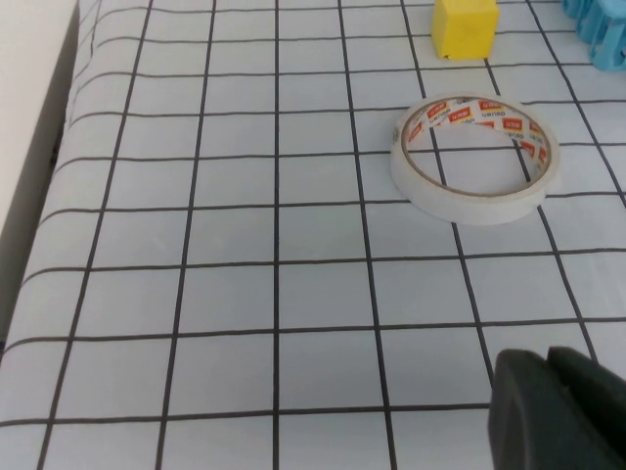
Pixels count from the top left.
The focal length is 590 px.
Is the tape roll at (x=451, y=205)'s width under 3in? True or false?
False
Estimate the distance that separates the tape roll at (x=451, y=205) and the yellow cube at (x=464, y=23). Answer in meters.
0.159m
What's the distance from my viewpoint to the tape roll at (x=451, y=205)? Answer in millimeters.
332mm
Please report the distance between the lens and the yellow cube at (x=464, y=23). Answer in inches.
16.4in
